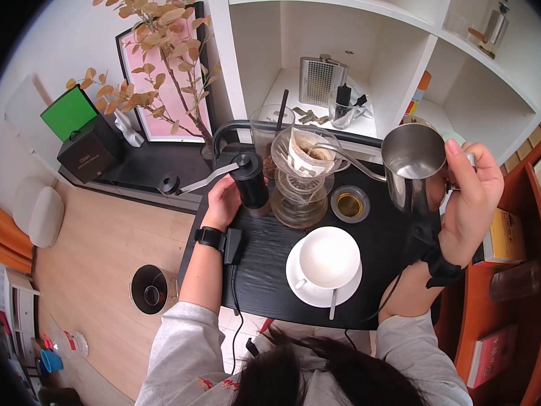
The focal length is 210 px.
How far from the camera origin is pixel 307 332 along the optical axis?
0.459 meters

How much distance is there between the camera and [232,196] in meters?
0.414

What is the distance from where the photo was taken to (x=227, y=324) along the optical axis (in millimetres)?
973

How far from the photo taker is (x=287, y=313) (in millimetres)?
344

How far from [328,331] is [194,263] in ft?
1.197

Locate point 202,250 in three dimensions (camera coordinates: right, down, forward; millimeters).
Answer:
(-126, 85, 360)

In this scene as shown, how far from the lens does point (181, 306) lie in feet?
1.003

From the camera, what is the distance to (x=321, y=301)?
0.340 metres

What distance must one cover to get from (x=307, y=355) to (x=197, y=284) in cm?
29.5

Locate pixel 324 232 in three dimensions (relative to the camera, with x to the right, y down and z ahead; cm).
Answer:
(8.8, 4.8, 32.5)

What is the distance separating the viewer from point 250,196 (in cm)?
38.1

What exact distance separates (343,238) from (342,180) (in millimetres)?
199

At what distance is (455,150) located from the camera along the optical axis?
0.124 metres

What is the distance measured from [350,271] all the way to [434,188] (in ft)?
0.626

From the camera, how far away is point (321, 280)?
30.1 centimetres

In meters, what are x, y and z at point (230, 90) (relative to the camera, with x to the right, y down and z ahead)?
(-0.096, -0.254, 0.414)
